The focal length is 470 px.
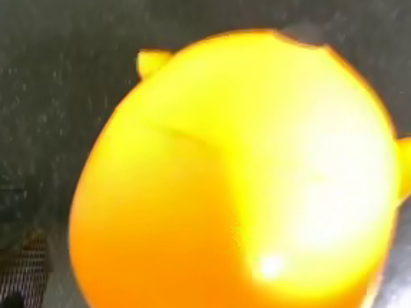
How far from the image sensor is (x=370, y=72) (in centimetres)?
19.8

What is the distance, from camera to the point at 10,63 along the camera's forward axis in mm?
235

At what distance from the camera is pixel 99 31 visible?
0.227 m

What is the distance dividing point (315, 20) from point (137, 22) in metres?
0.085

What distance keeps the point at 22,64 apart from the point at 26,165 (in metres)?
0.050

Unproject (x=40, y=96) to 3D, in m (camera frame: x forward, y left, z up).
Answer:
(0.230, 0.079, 0.028)

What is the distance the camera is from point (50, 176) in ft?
0.740

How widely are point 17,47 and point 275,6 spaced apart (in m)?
0.129

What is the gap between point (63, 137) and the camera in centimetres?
22.6

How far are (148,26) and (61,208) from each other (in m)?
0.094

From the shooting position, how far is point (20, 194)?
228mm

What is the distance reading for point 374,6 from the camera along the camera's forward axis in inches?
7.87

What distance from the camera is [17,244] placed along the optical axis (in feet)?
0.305

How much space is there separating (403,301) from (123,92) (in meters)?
0.153

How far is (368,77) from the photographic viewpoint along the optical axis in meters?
0.198

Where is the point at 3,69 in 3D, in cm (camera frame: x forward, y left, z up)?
(23.6, 10.0, 4.2)

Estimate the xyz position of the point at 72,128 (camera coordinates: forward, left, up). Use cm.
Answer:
(22.5, 6.3, 1.3)
